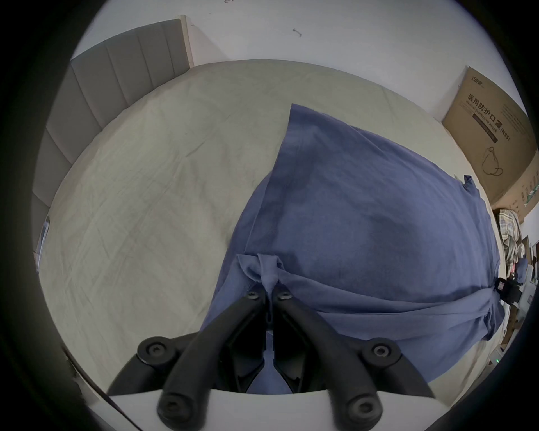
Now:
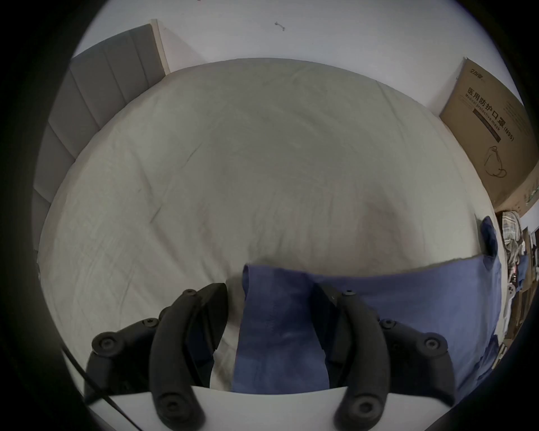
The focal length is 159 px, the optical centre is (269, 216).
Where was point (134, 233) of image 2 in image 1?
[175, 158]
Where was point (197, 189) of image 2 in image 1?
[233, 133]
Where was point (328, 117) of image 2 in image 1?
[331, 104]
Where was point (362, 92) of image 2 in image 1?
[364, 92]
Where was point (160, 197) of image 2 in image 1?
[202, 137]
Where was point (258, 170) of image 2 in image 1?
[278, 126]
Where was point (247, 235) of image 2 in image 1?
[270, 156]
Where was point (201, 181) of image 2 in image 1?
[236, 129]
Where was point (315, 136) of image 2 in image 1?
[321, 113]
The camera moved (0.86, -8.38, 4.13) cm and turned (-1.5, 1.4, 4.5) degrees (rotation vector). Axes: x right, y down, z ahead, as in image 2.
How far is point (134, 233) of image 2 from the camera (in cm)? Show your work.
Same point in image 1: (175, 158)
Lens distortion: too large to triangulate
Depth ~ 12.1 cm
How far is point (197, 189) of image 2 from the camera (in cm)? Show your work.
Same point in image 1: (233, 133)
Lens distortion: too large to triangulate
Depth ~ 14.1 cm
